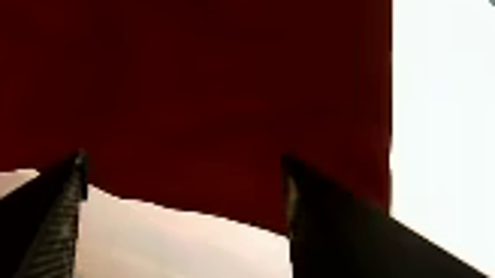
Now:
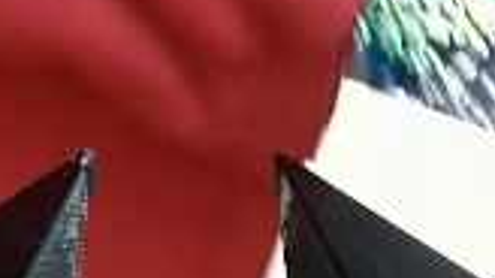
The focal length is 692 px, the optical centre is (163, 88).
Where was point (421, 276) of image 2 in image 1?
on the gripper
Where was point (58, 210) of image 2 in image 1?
on the gripper
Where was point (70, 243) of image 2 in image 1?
on the gripper
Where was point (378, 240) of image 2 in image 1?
on the gripper
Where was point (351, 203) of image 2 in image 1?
on the gripper
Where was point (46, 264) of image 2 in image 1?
on the gripper
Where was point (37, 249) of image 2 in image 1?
on the gripper
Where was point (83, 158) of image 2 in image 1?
on the gripper
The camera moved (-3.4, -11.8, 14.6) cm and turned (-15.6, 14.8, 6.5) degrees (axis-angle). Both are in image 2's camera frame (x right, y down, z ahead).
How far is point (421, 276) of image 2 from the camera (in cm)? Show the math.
Match in image 1: it moves with the camera, so can't triangulate
Depth ≈ 10.6 cm
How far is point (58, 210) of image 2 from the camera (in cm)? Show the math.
Match in image 1: it moves with the camera, so can't triangulate
Depth ≈ 13.3 cm
